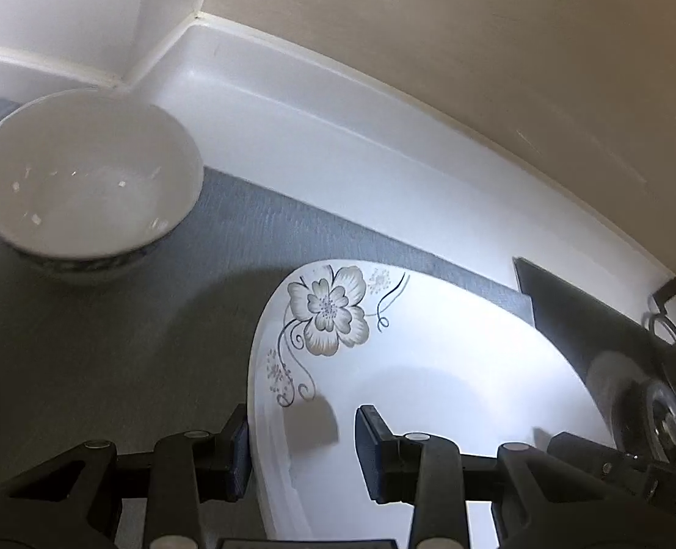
### Which is closer to the camera if you compare the surface at (409, 450) and the grey woven mat @ (91, 338)?
the surface at (409, 450)

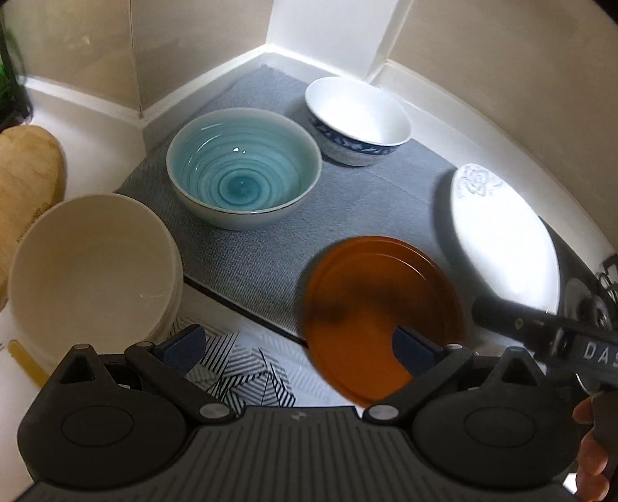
### Which is closer to the camera if you compare the teal bowl @ (243, 165) and the cream bowl @ (92, 274)?
the cream bowl

